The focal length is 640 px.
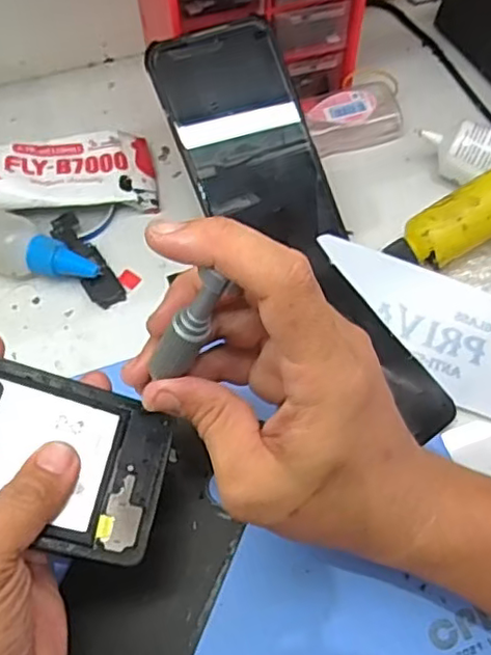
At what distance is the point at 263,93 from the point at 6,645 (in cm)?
31.8

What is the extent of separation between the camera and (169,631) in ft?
0.985

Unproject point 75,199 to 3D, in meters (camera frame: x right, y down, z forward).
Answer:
(-0.105, -0.078, 0.420)

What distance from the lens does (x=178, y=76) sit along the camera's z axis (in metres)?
0.391

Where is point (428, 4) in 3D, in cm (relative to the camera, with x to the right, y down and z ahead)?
(15.0, -26.2, 53.9)

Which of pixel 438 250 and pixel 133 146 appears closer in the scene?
pixel 438 250

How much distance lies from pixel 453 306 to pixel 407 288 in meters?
0.029

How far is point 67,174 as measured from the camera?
0.432 m

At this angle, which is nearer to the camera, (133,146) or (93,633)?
(93,633)

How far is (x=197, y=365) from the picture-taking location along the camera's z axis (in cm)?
28.8

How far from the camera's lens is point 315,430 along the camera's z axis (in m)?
0.226

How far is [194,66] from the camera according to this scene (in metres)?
0.393

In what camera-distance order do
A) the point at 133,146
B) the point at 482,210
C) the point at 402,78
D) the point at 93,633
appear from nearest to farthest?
the point at 93,633
the point at 482,210
the point at 133,146
the point at 402,78

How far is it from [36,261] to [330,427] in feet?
0.783

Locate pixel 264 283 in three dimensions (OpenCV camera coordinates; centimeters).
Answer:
(0.6, -1.4, 21.1)

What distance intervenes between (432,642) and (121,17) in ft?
1.485

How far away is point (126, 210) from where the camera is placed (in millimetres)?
433

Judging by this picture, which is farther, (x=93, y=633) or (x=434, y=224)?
(x=434, y=224)

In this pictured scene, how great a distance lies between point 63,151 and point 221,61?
0.123 metres

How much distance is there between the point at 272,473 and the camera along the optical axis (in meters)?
0.238

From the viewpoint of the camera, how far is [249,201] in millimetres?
396

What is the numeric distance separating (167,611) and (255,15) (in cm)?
33.8

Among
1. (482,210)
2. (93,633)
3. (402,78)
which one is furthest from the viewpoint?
(402,78)
